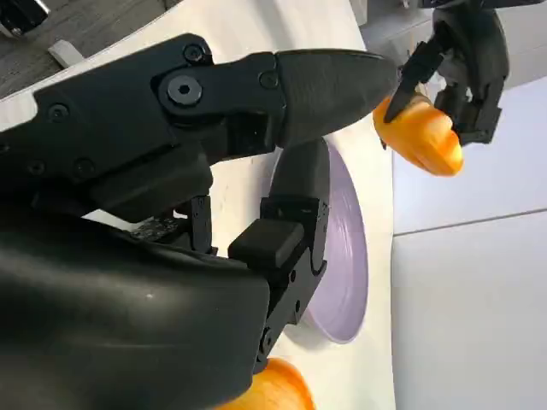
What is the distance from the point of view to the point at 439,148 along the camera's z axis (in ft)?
0.939

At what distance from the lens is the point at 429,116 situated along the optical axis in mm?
288

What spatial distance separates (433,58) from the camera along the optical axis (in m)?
0.300

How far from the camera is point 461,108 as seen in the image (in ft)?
1.007

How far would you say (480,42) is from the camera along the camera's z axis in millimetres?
272
